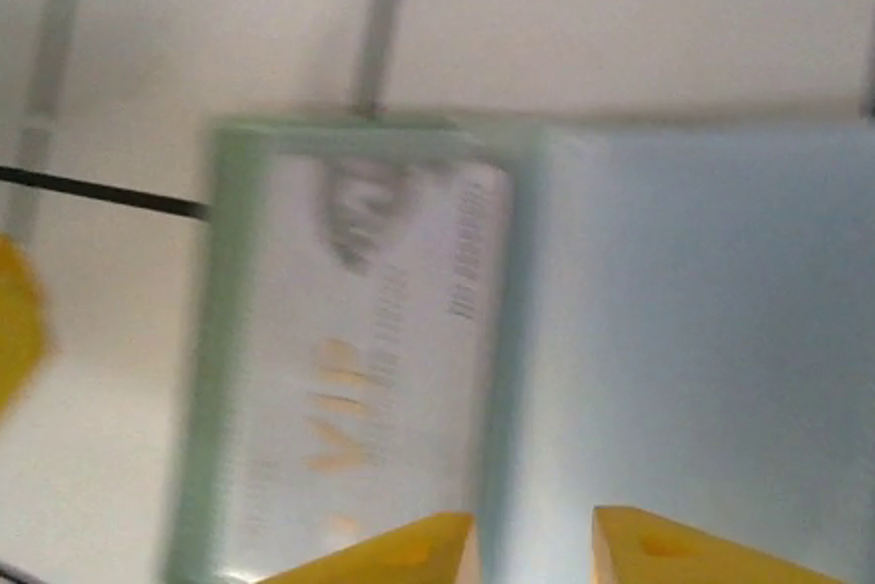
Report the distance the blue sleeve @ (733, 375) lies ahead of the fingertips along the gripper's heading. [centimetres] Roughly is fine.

approximately 3 centimetres

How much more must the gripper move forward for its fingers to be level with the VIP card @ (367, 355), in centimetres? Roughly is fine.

approximately 6 centimetres

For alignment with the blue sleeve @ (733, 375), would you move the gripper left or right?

right

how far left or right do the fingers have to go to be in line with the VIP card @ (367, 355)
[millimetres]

31 millimetres left

